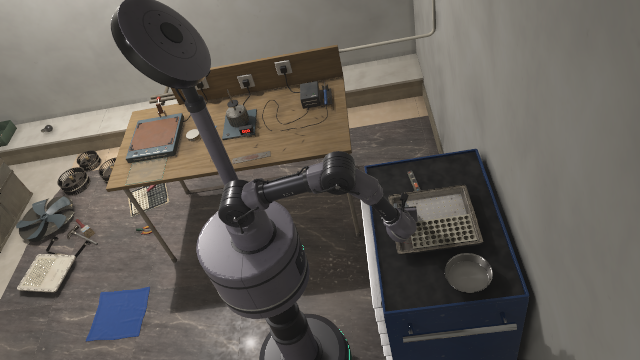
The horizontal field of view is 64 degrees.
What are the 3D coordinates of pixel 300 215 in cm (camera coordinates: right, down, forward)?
(-12.5, 22.7, 330.7)

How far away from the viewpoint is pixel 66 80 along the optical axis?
4.051 metres

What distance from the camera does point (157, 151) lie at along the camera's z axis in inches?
108.50

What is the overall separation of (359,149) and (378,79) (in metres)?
0.597

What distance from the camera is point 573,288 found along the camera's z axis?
4.162 ft

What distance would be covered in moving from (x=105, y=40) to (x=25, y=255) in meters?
1.625

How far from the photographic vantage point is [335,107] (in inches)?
109.66

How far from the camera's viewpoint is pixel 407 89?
12.589 feet

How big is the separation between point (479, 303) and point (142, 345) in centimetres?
200.9

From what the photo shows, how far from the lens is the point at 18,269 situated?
3.449m

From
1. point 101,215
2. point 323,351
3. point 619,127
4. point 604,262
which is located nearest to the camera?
point 619,127

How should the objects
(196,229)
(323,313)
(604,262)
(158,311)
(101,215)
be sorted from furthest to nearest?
(101,215), (196,229), (158,311), (323,313), (604,262)

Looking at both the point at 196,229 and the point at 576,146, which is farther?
the point at 196,229

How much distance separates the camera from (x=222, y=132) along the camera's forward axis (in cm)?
282.2

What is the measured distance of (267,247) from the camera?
1.688m

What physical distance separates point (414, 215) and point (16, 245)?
307.4 cm

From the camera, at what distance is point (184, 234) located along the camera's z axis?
3.383 meters

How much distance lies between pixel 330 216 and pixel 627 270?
92.50 inches

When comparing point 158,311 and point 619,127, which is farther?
point 158,311

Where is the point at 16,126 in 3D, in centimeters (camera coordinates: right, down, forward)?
(-254.1, -44.8, 433.3)

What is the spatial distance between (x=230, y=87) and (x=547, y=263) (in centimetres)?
207.7

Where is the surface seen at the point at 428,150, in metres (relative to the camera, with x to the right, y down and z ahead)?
(0.731, -0.199, 3.486)

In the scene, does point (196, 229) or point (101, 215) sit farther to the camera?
point (101, 215)
